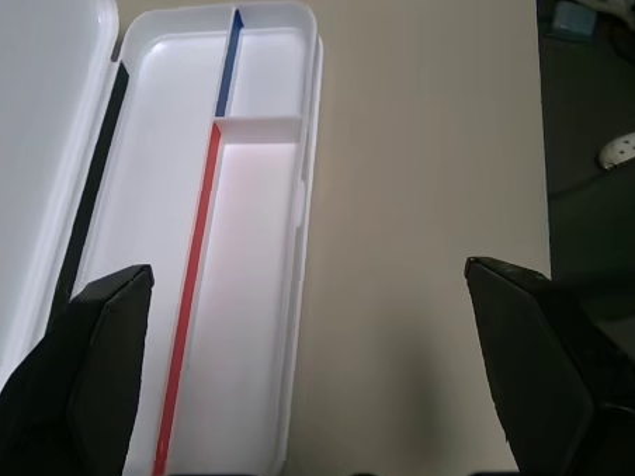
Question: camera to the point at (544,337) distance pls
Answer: 3.6 in

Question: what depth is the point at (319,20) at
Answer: 10.0 in

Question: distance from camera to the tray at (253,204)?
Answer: 8.4 in

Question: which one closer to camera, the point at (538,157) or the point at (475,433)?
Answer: The point at (475,433)

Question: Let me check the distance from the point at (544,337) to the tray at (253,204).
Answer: 5.5 in

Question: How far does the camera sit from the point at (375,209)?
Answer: 8.3 in

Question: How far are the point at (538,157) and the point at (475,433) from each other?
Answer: 4.1 in

